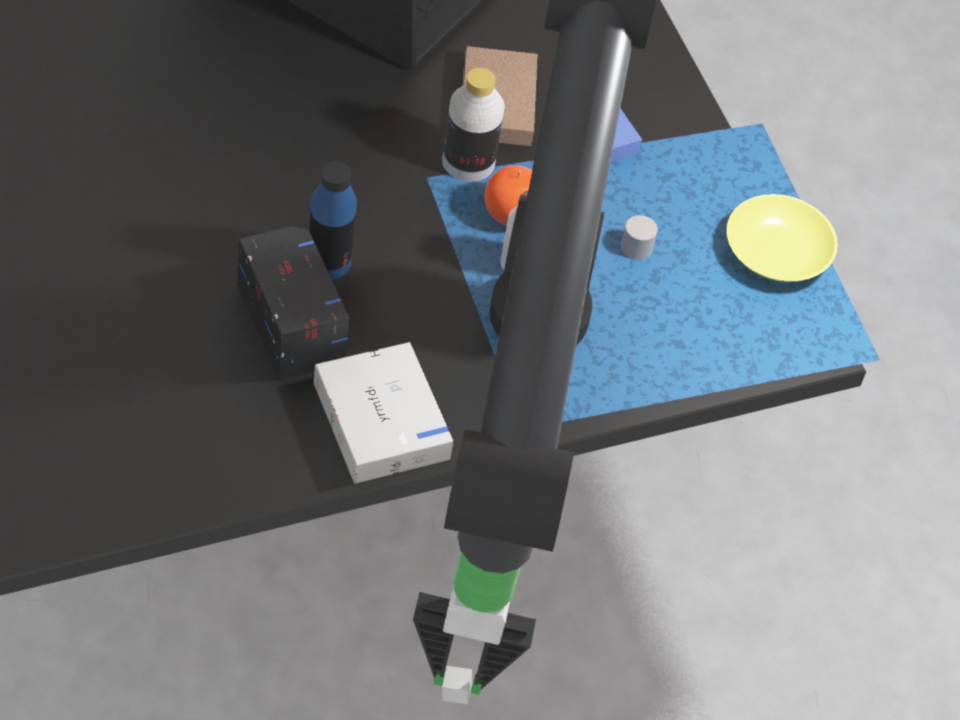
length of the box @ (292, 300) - 14 centimeters
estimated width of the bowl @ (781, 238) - 12 centimeters
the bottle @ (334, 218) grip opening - 4 centimeters
